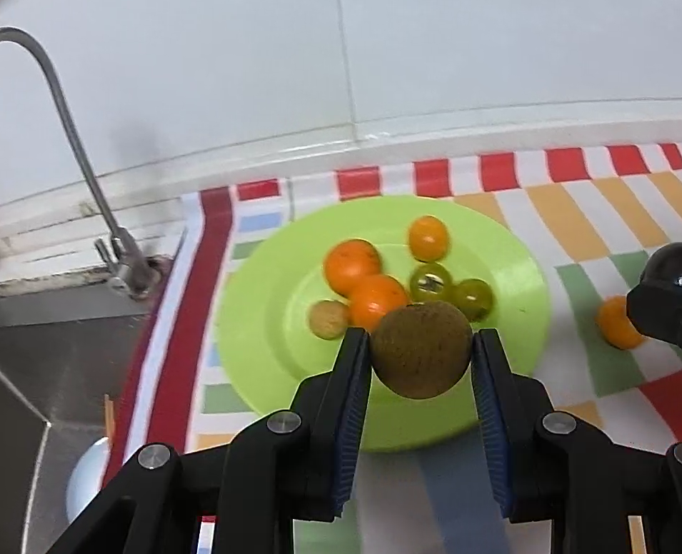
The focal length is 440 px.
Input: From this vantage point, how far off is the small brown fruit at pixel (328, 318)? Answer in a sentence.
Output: In camera coordinates, the small brown fruit at pixel (328, 318) has a depth of 0.267 m.
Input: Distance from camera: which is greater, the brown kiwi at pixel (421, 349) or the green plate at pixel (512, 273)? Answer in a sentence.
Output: Between the brown kiwi at pixel (421, 349) and the green plate at pixel (512, 273), the greater distance from the camera belongs to the green plate.
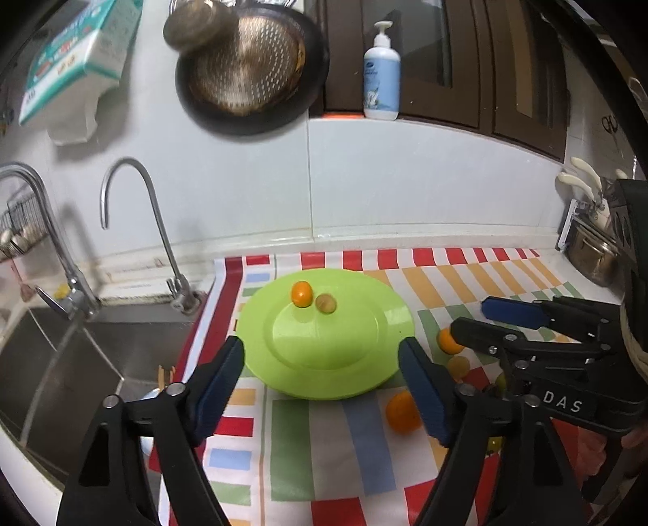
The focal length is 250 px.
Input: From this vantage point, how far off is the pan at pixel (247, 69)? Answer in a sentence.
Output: In camera coordinates, the pan at pixel (247, 69) has a depth of 0.228 m.
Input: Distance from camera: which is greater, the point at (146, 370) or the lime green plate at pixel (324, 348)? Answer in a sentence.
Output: Between the point at (146, 370) and the lime green plate at pixel (324, 348), the greater distance from the camera belongs to the point at (146, 370).
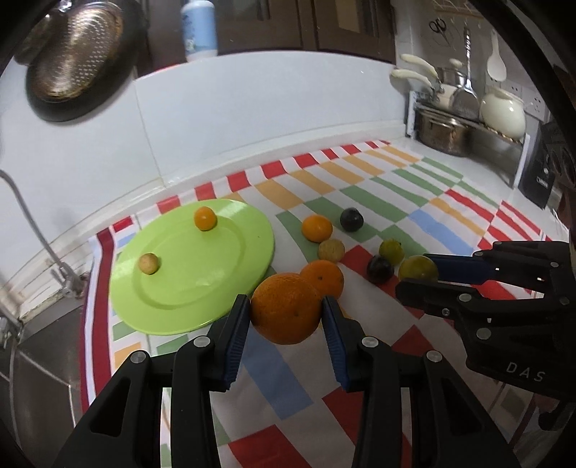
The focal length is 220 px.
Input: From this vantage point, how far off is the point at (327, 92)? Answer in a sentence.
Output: In camera coordinates, the point at (327, 92) has a depth of 0.399 m.
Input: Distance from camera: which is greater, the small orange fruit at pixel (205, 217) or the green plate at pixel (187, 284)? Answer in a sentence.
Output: Between the small orange fruit at pixel (205, 217) and the green plate at pixel (187, 284), the greater distance from the camera belongs to the small orange fruit.
